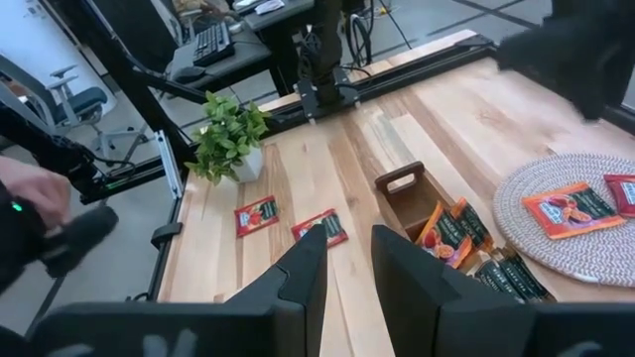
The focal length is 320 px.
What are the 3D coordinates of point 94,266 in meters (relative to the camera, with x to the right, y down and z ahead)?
(-1.392, 0.532, 1.986)

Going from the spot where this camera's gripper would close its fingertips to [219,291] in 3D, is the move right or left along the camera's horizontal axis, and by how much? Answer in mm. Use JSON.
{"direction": "left", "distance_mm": 153}

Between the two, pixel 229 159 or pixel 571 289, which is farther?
pixel 229 159

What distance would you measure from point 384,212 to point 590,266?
0.22m

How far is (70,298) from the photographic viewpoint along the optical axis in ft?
6.02

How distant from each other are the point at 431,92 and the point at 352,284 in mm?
452

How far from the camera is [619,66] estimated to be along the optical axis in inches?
11.34

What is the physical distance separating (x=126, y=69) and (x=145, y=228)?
1.76m

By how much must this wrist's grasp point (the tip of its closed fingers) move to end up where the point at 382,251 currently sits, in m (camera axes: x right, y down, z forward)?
(0.007, 0.001, -0.018)

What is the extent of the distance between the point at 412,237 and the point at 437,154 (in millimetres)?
199

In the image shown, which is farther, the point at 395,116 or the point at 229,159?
the point at 395,116

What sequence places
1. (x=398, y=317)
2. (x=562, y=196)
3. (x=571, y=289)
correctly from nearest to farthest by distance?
(x=398, y=317)
(x=571, y=289)
(x=562, y=196)

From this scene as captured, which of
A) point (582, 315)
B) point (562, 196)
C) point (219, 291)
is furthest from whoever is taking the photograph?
point (219, 291)

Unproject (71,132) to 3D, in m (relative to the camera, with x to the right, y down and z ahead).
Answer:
(-2.433, -0.475, 3.150)

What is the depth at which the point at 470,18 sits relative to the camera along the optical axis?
9.616 feet

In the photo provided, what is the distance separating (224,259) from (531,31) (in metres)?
0.47

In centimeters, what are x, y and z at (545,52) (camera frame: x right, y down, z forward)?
(17.2, -9.8, 24.4)

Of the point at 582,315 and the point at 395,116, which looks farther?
the point at 395,116

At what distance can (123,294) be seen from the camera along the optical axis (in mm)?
1733

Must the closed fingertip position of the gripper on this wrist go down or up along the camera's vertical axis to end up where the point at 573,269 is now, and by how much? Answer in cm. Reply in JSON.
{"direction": "down", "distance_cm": 7.3}

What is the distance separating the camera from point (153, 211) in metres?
2.21

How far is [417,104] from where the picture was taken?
65.4 cm

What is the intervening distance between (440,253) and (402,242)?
285 mm

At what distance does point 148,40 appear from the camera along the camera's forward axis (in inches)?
132.78

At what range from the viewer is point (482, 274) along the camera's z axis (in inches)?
11.69

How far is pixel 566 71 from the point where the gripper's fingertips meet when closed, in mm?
295

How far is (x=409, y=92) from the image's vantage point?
69.6 centimetres
